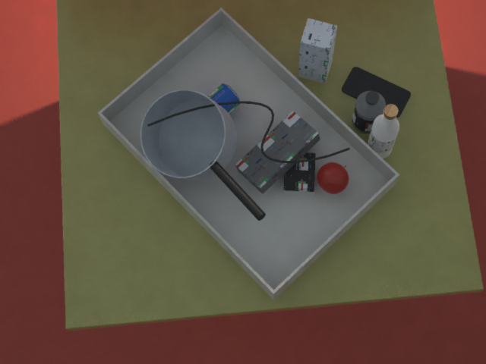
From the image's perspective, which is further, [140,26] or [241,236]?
[140,26]

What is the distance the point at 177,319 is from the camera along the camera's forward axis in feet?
6.86

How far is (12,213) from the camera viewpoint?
2.89m

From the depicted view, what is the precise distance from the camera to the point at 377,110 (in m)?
2.09

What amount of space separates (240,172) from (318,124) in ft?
0.75

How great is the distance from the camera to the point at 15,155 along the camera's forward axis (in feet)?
9.68

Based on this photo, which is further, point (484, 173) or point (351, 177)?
point (484, 173)

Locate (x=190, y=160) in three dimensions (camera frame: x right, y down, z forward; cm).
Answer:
(-12.2, -5.1, 214.2)

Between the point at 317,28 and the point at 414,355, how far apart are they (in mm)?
1126

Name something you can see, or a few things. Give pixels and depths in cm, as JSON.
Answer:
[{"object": "box", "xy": [278, 147], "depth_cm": 213.0}]

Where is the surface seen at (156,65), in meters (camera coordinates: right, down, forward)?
(-0.207, -0.280, 2.191)

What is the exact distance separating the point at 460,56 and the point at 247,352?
1194 millimetres

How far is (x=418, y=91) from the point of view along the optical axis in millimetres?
2229

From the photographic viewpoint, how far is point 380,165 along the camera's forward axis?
2124mm

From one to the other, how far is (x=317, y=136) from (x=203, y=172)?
29.5cm

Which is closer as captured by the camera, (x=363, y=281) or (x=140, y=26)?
(x=363, y=281)

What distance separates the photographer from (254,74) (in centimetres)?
225.4

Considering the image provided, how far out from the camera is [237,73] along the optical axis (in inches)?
88.82
